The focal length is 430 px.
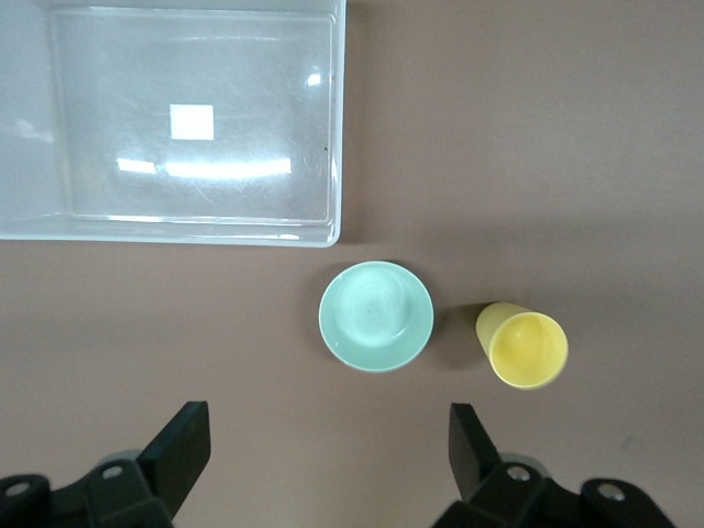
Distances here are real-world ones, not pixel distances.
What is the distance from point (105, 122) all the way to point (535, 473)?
50.8cm

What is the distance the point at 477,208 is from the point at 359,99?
17.3 cm

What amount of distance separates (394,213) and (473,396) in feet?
0.776

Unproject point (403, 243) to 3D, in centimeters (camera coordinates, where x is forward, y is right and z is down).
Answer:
(47.4, 5.3, -2.8)

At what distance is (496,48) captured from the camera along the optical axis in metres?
0.439

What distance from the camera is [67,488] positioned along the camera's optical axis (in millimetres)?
108

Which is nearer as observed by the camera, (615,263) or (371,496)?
(615,263)

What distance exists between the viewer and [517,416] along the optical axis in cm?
51.0

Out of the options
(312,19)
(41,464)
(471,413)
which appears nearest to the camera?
(471,413)

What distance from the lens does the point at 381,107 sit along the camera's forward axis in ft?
1.470

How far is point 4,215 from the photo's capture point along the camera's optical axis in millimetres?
394

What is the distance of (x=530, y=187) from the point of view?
1.520ft

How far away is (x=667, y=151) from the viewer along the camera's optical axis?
0.457 metres

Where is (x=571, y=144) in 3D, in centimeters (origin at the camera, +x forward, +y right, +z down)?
(45.5, 23.2, -13.4)

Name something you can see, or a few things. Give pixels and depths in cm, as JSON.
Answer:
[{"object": "bowl", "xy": [376, 316], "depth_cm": 48.8}]

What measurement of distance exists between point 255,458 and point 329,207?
0.316m

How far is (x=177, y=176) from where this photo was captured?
46.0cm

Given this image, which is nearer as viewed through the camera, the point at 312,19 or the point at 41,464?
the point at 312,19
